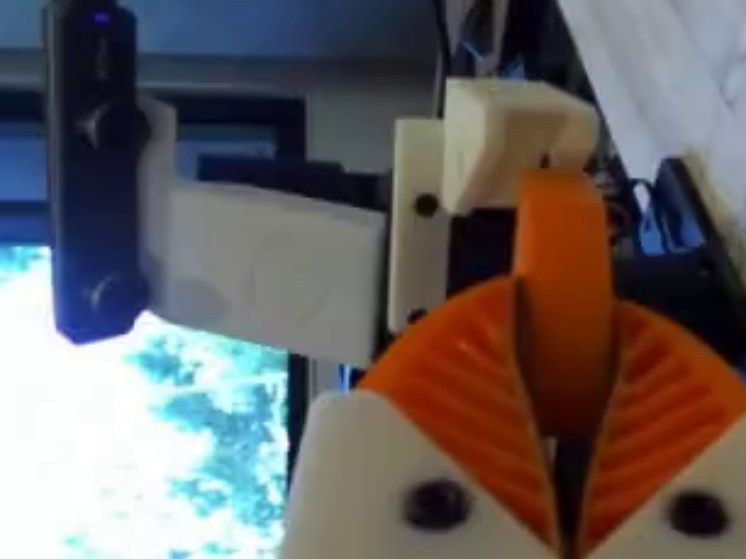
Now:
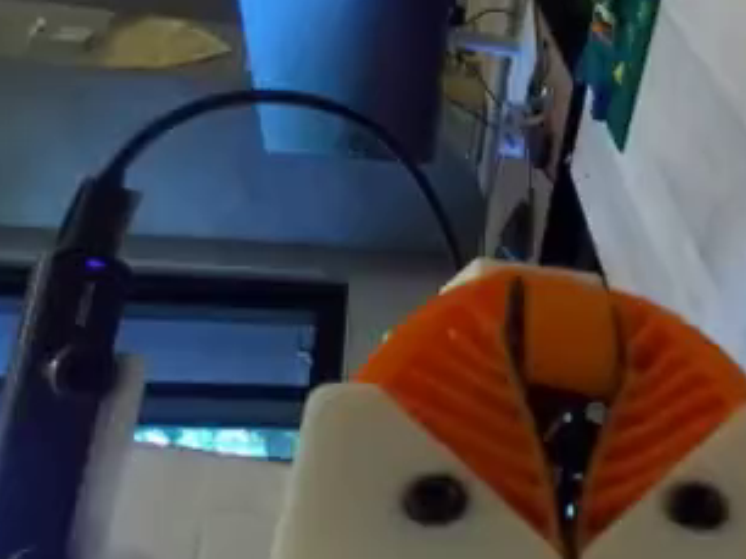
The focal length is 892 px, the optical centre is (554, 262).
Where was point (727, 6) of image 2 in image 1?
out of view
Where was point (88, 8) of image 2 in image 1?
out of view
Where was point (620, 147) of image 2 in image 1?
out of view
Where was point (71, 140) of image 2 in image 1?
out of view
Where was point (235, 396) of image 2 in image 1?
hidden
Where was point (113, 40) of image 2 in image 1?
out of view
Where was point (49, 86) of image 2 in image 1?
out of view
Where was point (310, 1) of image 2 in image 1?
out of view
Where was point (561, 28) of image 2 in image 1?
out of view
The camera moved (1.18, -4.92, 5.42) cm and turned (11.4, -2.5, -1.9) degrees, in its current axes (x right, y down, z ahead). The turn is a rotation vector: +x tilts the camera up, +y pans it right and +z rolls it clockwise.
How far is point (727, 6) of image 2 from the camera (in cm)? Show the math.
Match in image 1: out of view, so can't triangulate
Depth ≈ 52.3 cm
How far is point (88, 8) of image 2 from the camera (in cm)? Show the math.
Match in image 1: out of view, so can't triangulate
Depth ≈ 290.5 cm
